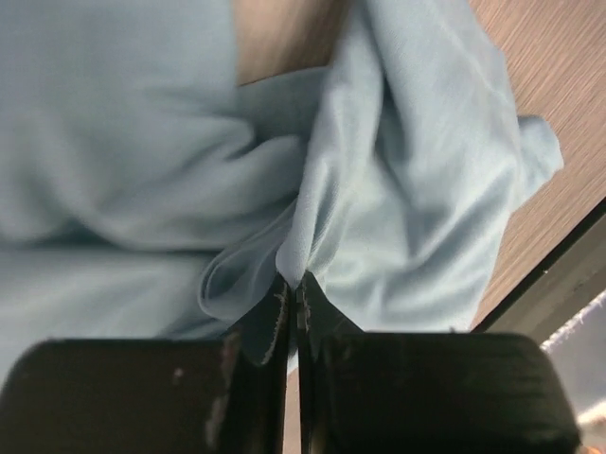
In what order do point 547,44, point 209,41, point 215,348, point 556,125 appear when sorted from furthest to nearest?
point 556,125
point 547,44
point 209,41
point 215,348

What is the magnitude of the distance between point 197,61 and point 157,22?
0.060ft

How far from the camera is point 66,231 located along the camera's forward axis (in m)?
0.160

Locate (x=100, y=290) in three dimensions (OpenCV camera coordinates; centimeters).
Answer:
(-9.5, 2.9, 17.2)

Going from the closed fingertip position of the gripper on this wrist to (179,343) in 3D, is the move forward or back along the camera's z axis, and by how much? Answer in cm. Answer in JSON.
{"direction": "back", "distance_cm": 11.6}

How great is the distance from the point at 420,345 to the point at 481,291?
210 mm

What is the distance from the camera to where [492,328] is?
0.369 metres

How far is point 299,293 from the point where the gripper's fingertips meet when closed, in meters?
0.035

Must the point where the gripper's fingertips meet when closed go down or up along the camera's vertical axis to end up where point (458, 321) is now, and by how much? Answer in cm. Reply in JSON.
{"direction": "down", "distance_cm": 3.6}

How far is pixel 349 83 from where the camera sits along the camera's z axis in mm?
149

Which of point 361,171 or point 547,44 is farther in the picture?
point 547,44

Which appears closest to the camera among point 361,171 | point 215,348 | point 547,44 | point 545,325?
point 215,348

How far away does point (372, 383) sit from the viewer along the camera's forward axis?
0.102ft

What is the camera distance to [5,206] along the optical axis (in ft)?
0.479

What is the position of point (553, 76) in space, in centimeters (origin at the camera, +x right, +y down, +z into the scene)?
(14.1, -8.6, 20.7)

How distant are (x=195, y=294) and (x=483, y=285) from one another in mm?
163

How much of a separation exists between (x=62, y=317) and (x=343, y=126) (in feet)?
0.516

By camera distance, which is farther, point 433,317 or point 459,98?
point 433,317

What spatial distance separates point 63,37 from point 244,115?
7.0 cm

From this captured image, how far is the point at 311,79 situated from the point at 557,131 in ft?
0.567

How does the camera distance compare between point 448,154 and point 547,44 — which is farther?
point 547,44

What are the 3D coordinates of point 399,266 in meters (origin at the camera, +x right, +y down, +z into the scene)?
(0.051, 0.020, 0.199)

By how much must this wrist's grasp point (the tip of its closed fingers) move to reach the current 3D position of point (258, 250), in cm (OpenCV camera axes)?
(-1.8, -0.8, 2.4)

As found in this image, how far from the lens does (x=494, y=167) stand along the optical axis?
0.583 feet

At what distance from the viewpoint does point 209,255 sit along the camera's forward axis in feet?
0.600

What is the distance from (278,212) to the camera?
0.179 metres

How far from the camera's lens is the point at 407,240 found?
0.195m
